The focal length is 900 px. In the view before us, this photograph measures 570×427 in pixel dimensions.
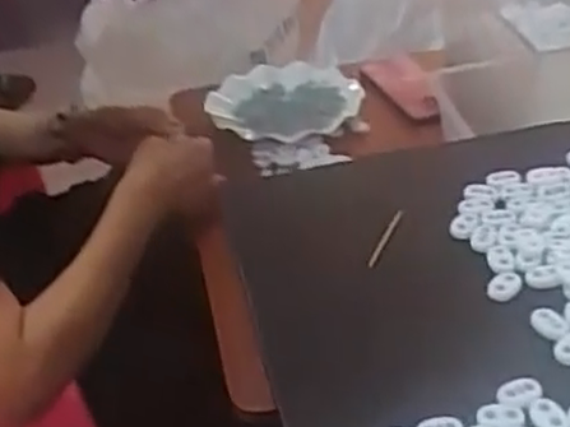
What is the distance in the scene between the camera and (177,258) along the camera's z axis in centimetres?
86.6

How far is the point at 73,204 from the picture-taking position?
1183mm

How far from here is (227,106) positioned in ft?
3.79

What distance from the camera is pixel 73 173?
3.970 feet

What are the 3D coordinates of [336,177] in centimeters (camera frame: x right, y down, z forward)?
(4.0, -2.8, 70.9)

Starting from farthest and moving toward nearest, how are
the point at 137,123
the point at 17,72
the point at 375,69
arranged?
the point at 17,72 > the point at 375,69 > the point at 137,123

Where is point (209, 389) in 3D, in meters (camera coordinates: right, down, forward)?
(-0.075, 0.176, 0.902)

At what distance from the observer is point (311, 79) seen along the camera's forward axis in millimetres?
1157

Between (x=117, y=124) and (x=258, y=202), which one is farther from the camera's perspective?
(x=117, y=124)

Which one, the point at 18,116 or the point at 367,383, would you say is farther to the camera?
the point at 18,116

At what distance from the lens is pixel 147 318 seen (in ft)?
2.89

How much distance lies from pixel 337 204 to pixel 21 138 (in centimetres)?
54.9

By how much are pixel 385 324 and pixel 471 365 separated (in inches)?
3.13

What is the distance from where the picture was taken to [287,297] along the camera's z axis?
819 mm

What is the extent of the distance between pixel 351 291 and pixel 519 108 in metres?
0.30

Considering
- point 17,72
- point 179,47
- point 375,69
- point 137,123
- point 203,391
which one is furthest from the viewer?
point 17,72

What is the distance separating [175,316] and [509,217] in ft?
1.37

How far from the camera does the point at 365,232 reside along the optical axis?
28.78 inches

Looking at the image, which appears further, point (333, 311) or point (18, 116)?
point (18, 116)

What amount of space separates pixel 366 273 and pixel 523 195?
21.8 centimetres

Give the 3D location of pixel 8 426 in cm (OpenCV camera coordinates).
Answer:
(-22.9, 17.7, 75.6)

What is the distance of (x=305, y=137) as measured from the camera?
3.458 feet

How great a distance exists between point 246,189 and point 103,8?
784 millimetres
